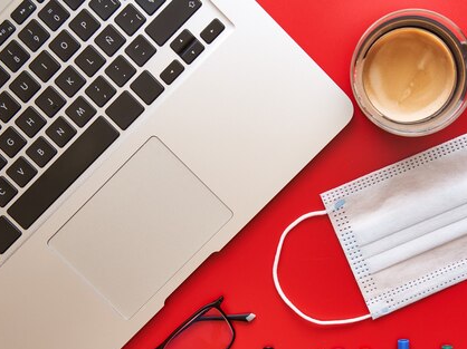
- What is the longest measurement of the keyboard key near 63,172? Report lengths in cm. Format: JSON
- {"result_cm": 8.8}
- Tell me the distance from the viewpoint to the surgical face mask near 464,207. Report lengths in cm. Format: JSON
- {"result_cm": 64.8}
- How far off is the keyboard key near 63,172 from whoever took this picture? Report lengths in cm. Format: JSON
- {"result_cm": 60.3}
